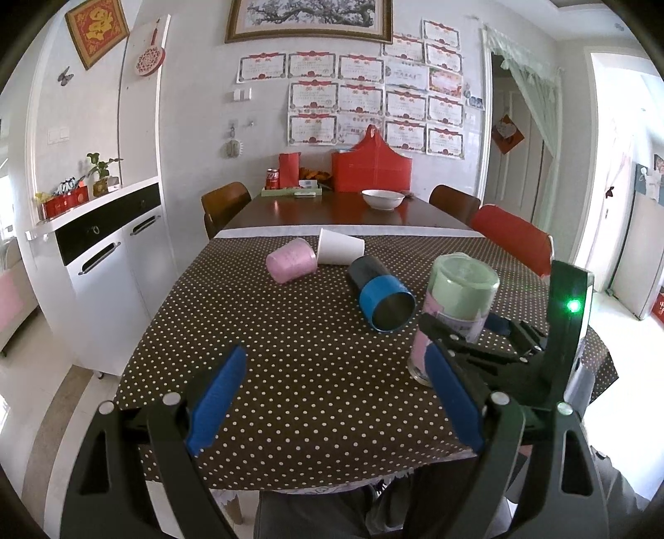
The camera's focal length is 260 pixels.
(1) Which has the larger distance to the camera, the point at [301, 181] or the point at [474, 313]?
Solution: The point at [301, 181], it's more distant.
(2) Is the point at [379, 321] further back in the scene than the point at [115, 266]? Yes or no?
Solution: no
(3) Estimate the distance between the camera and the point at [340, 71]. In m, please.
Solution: It's 1.108 m away.
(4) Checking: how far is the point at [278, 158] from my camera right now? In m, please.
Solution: 1.334 m, roughly.
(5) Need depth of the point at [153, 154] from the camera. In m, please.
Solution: Close to 1.156 m.
